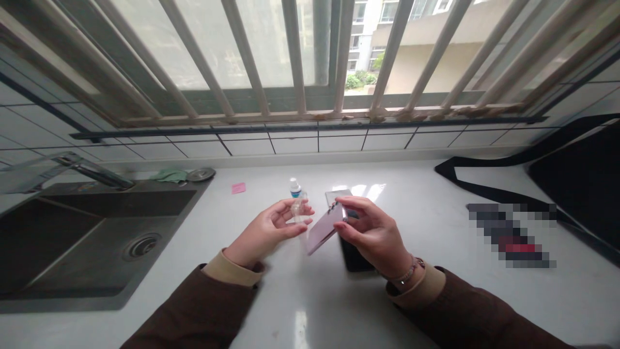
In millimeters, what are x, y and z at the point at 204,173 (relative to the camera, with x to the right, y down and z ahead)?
(-377, -10, 533)

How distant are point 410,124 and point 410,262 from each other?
1.501ft

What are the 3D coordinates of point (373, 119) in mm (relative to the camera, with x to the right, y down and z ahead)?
(164, -208, 434)

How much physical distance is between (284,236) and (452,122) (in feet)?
1.961

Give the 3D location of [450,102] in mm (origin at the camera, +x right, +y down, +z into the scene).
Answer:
(371, -263, 424)

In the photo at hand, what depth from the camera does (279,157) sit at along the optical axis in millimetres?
544

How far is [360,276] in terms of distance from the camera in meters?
0.285

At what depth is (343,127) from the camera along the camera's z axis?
454mm

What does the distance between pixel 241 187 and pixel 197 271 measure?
11.77 inches

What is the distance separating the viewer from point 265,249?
23.7 centimetres

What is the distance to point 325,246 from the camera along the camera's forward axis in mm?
336

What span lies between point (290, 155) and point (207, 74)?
1.069ft

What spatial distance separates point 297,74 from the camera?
352 millimetres

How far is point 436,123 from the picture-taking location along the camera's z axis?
17.96 inches

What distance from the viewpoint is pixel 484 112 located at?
0.431 meters

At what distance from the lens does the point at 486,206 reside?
0.396m

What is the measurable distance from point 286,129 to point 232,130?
158 millimetres
